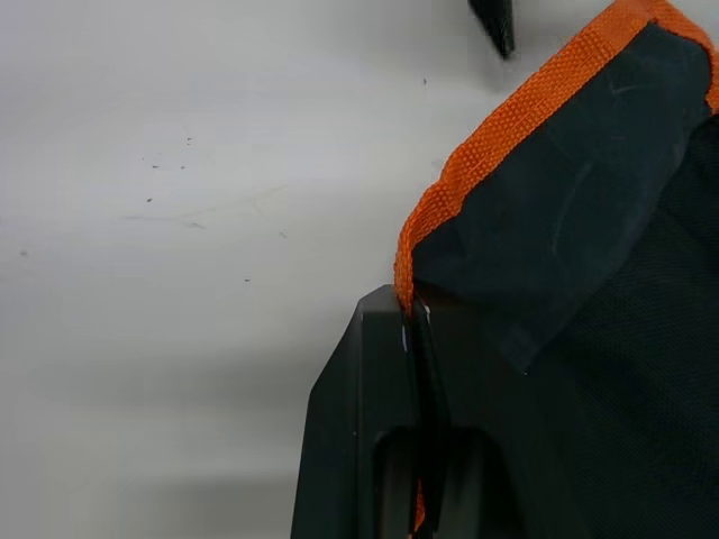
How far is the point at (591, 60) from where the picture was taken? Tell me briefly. 11.6 centimeters or so.
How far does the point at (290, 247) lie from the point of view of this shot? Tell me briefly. Estimated at 12.5 centimeters.
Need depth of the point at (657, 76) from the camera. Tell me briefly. About 12.2 centimeters from the camera.
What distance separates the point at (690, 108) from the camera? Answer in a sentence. That's 12.4 centimeters.
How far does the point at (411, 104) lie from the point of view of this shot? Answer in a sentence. The depth is 13.3 centimeters.
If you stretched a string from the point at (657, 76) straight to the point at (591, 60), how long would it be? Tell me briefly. Close to 2.3 centimeters.
